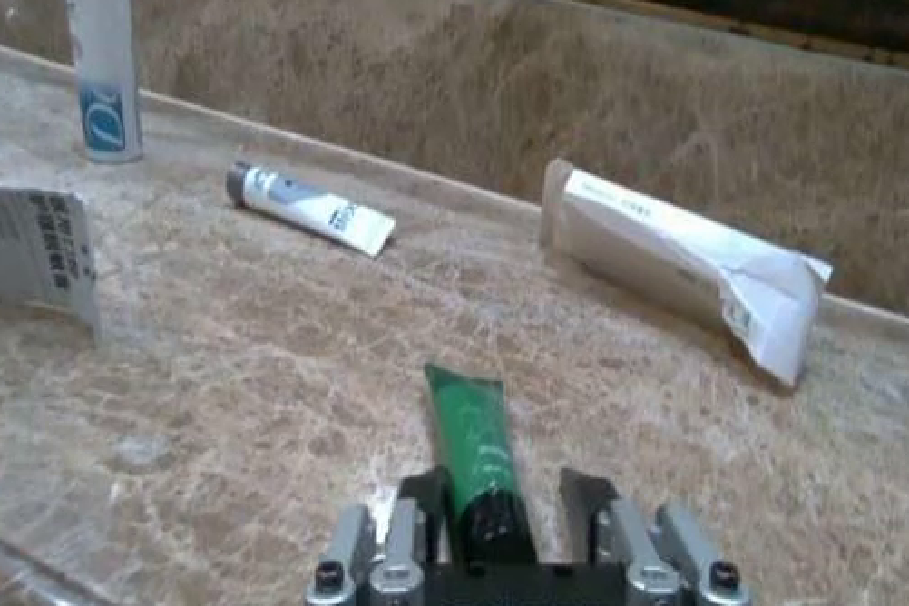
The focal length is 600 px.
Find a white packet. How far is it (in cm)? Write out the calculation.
Location: (684, 263)
Edges: (543, 223), (810, 326)
Size in the image = sqrt((810 - 543)^2 + (326 - 223)^2) = 286 px
Real size ≈ 17.3 cm
Distance from the camera = focal length * real size / size in the image = 600 * 17.3 / 286 = 36.3 cm
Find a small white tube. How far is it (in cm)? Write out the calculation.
Location: (312, 205)
Edges: (228, 177), (388, 239)
Size in the image = sqrt((388 - 228)^2 + (239 - 177)^2) = 172 px
Real size ≈ 11.6 cm
Distance from the camera = focal length * real size / size in the image = 600 * 11.6 / 172 = 40.5 cm
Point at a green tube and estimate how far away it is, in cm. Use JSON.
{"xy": [476, 447], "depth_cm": 21.0}
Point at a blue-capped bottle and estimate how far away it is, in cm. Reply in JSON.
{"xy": [102, 28], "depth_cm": 40.7}
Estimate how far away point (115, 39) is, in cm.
41.4
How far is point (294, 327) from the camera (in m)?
0.30
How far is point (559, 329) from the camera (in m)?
0.34
